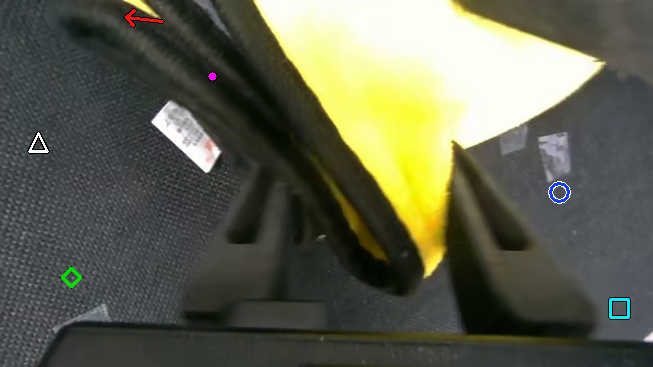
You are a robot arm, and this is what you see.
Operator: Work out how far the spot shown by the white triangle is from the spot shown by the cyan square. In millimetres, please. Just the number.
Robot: 329
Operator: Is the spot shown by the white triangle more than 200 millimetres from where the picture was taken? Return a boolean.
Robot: false
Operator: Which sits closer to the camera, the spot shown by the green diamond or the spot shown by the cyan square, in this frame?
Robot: spot shown by the green diamond
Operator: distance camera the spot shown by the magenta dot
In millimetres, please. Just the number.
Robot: 92
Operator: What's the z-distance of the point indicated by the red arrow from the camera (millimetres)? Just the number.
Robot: 89
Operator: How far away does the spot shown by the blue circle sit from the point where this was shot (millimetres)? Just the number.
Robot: 184
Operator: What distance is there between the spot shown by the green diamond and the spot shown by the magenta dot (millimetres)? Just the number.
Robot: 82
